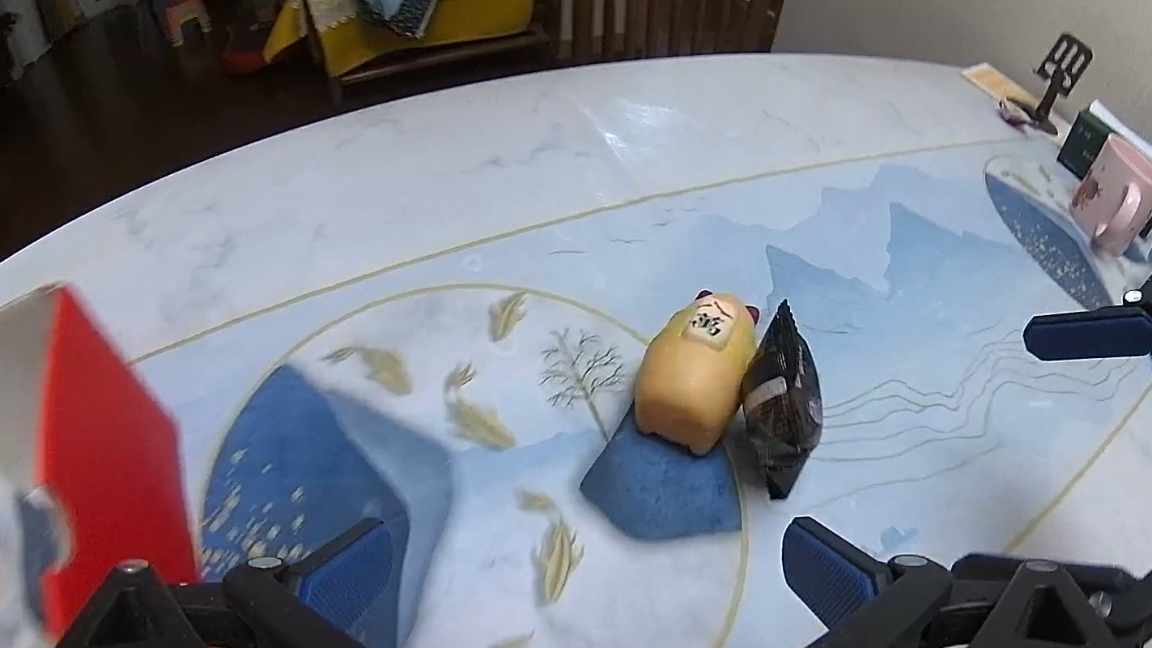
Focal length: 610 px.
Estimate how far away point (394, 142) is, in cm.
39.9
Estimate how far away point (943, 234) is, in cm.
39.2
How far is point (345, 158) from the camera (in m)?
0.385
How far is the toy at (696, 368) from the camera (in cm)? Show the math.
Physical size ≈ 6.9 cm
Edge pixels: (666, 438), (728, 295)
Size in pixels = √((728 - 666)² + (438 - 295)²) = 156 px
Depth = focal length · physical size / size in pixels = 610 · 6.9 / 156 = 27.0 cm
